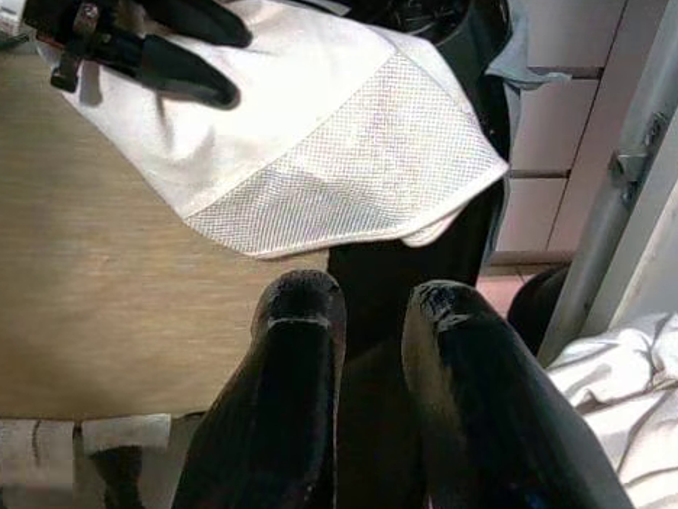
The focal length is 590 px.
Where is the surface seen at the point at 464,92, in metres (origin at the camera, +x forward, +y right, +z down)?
(0.389, 0.083, -0.109)

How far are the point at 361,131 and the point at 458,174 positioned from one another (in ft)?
0.220

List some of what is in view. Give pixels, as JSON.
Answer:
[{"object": "mesh panel", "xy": [351, 144]}]

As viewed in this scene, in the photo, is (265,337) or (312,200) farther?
(312,200)

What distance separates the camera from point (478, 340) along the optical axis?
0.249 feet

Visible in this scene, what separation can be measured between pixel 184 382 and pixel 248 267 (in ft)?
0.394

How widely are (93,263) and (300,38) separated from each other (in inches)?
8.06

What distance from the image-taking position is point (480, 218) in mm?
450

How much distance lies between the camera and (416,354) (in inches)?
3.69

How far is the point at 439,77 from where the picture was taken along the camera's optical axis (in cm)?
36.8

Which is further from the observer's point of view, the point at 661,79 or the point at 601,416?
the point at 661,79

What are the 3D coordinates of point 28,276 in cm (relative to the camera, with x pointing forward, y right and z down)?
(39.8, -21.5, 1.5)

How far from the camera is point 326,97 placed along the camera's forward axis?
1.116 ft

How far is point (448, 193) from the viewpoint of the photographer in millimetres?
367

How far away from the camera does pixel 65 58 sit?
27.1cm

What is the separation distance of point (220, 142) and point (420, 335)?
0.264 meters

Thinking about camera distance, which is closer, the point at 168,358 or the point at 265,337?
the point at 265,337

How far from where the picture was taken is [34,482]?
499 mm
